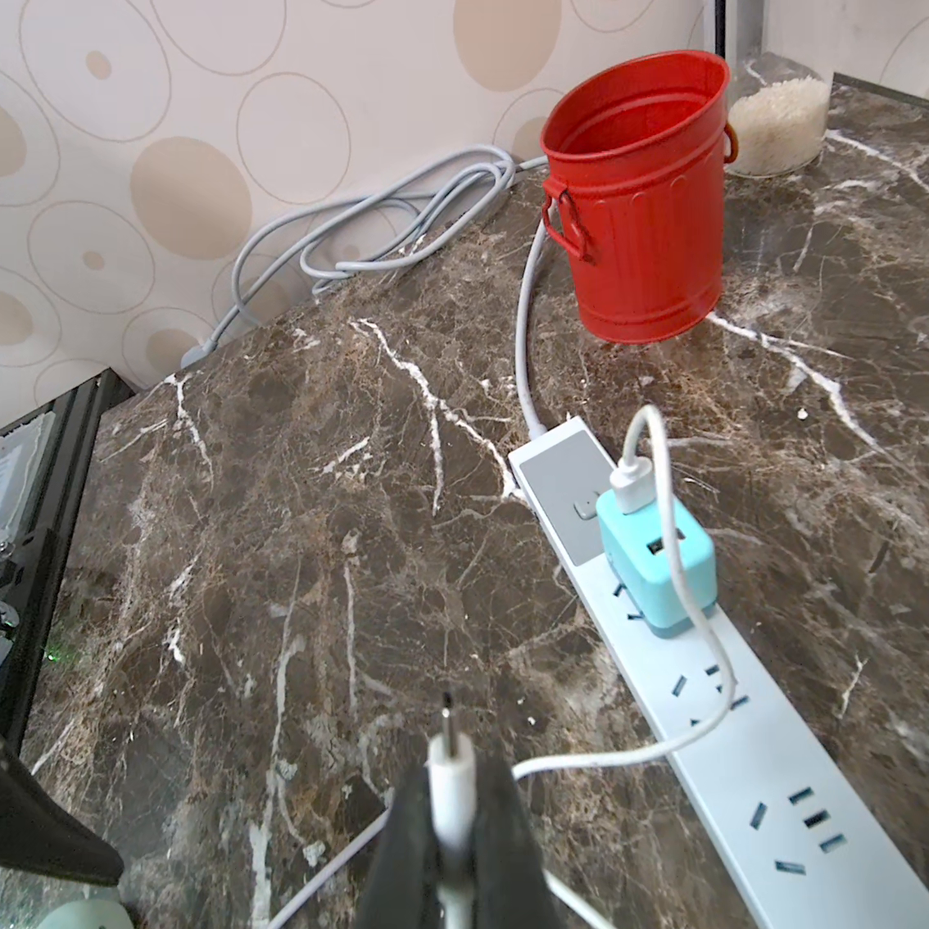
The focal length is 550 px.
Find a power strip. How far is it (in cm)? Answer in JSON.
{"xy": [843, 906], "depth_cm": 15.4}
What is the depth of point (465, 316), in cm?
43.1
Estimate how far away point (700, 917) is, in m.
0.19
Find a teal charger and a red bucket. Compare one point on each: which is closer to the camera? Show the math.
Teal charger: pixel (630, 531), depth ≈ 19.1 cm
Red bucket: pixel (657, 104), depth ≈ 32.2 cm
Comparison: 19.1 < 32.2
Closer to the camera: teal charger
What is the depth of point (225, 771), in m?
0.28
